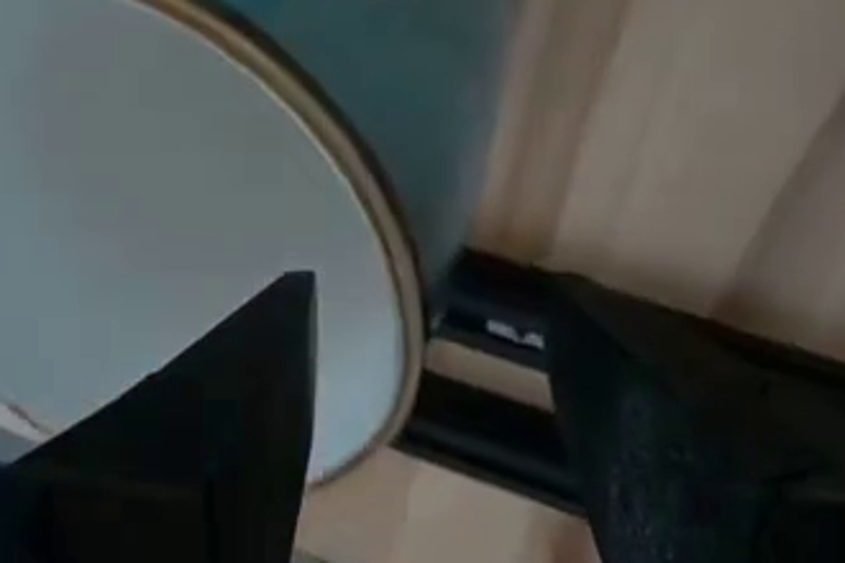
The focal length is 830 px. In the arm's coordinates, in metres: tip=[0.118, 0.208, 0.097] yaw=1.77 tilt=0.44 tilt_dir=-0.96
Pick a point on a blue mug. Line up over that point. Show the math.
Blue mug: at (170, 98)
Where the gripper would land: (448, 315)
Gap right in the picture ≈ -0.027 m
Gap up in the picture ≈ 0.034 m
Picture right, in the arm's axes = (cos(yaw), sin(yaw)) = (cos(1.77), sin(1.77)) = (-0.198, 0.980)
Picture up, in the arm's axes = (-sin(yaw), cos(yaw)) = (-0.980, -0.198)
Move = gap right × picture right + gap up × picture up = -0.027 × (-0.198, 0.980) + 0.034 × (-0.980, -0.198) = (-0.028, -0.033) m
New position = tip + move = (0.118, 0.208) + (-0.028, -0.033) = (0.090, 0.175) m
Distance to move = √((-0.028)² + (-0.033)²) = 0.043 m
Lined up before the move (within 0.02 m)? 0.043 ≥ 0.02, so no
